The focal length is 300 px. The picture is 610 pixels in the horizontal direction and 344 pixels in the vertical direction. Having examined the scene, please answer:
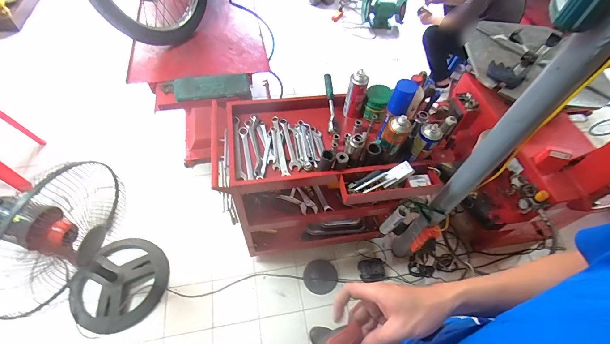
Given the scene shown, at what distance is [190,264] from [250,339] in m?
0.425

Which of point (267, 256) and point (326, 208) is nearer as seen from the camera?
point (326, 208)

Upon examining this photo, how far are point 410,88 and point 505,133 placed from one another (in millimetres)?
263

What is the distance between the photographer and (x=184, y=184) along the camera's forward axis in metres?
1.568

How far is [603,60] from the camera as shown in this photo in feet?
1.747

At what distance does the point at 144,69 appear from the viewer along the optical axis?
122.8cm

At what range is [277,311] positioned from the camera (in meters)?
1.299

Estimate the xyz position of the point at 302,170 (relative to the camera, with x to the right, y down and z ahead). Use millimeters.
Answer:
(-9, -4, 950)

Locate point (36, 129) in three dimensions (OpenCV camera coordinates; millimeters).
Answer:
(-1514, -240, 1670)

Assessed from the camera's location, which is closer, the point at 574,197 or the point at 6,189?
the point at 574,197

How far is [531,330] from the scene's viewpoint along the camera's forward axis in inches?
9.83

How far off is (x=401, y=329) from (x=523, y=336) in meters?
0.133

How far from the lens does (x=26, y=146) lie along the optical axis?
5.167 ft

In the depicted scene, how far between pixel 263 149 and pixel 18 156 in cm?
148.8

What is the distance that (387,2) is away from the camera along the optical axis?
7.718 ft

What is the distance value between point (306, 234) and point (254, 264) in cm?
28.0

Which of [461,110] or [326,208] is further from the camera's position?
[461,110]

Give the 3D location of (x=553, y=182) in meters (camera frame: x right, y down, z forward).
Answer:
(0.909, 0.037, 1.084)

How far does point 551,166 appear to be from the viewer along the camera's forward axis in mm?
1098

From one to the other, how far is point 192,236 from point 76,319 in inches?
20.94

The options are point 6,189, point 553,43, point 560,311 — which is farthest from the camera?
point 6,189

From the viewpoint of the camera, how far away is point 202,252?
1409 mm

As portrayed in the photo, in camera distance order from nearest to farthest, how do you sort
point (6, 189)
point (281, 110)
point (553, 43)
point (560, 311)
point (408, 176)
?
1. point (560, 311)
2. point (408, 176)
3. point (281, 110)
4. point (553, 43)
5. point (6, 189)
